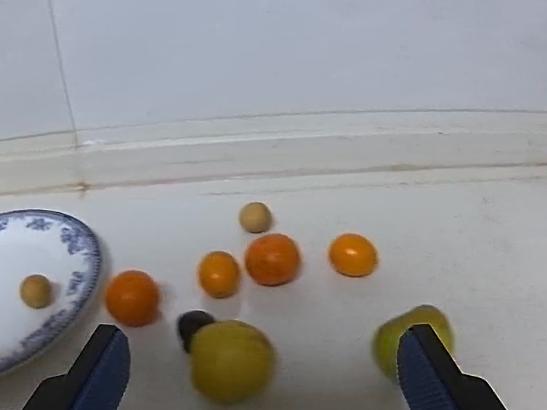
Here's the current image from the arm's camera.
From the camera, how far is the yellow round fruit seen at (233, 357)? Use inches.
9.6 inches

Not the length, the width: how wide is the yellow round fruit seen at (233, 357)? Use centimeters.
4.7 centimeters

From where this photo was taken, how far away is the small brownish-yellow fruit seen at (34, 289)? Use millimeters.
320 millimeters

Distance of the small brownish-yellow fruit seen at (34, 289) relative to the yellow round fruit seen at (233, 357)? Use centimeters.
17.5 centimeters

